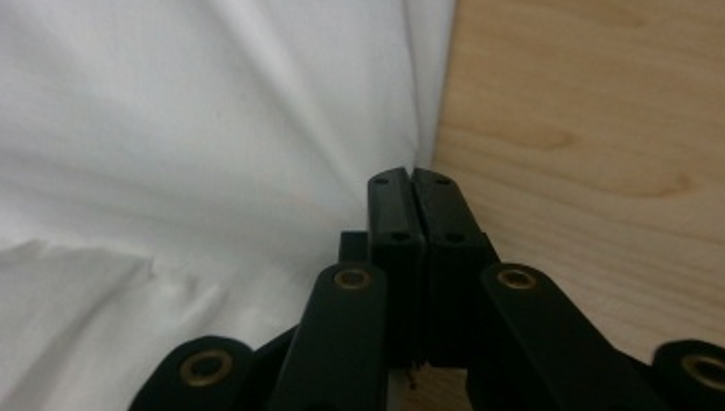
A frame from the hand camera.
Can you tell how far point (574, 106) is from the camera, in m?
Depth: 0.138 metres.
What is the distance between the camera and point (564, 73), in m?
The depth is 0.143 metres.
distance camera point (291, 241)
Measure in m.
Point (291, 241) sits about 0.112 metres away.
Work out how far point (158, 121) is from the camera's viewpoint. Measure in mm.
It's about 133 millimetres away.
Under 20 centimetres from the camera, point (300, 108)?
yes
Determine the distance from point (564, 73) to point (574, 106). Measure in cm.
It comes to 1.3 centimetres.
